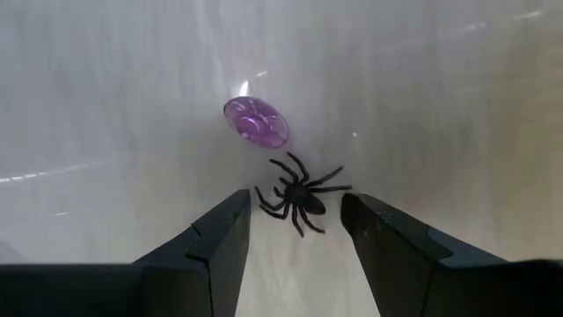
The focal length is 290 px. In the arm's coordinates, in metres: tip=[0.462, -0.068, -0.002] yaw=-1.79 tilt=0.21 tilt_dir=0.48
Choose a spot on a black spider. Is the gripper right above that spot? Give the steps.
Black spider: at (297, 198)
Going straight down, the gripper lands at: (306, 205)
Error right in the image ~ -0.003 m
Error up in the image ~ 0.004 m
Image right, in the arm's axes = (cos(yaw), sin(yaw)) = (cos(-1.79), sin(-1.79)) = (-0.217, -0.976)
Image up, in the arm's axes = (-sin(yaw), cos(yaw)) = (0.976, -0.217)
Move = error right * image right + error up * image up = -0.003 * (-0.217, -0.976) + 0.004 * (0.976, -0.217) = (0.005, 0.002) m
Target = tip + move = (0.462, -0.068) + (0.005, 0.002) = (0.467, -0.066) m
Distance to move = sqrt(0.005**2 + 0.002**2) = 0.005 m
Lined up (within 0.02 m)? 0.005 < 0.02, so yes
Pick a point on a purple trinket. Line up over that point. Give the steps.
Purple trinket: at (256, 122)
Going straight down, the gripper lands at: (306, 205)
Error right in the image ~ -0.017 m
Error up in the image ~ 0.032 m
Image right, in the arm's axes = (cos(yaw), sin(yaw)) = (cos(-1.79), sin(-1.79)) = (-0.217, -0.976)
Image up, in the arm's axes = (-sin(yaw), cos(yaw)) = (0.976, -0.217)
Move = error right * image right + error up * image up = -0.017 * (-0.217, -0.976) + 0.032 * (0.976, -0.217) = (0.035, 0.010) m
Target = tip + move = (0.462, -0.068) + (0.035, 0.010) = (0.497, -0.058) m
Distance to move = sqrt(0.035**2 + 0.010**2) = 0.036 m
Lined up before the move (within 0.02 m)? 0.036 >= 0.02, so no
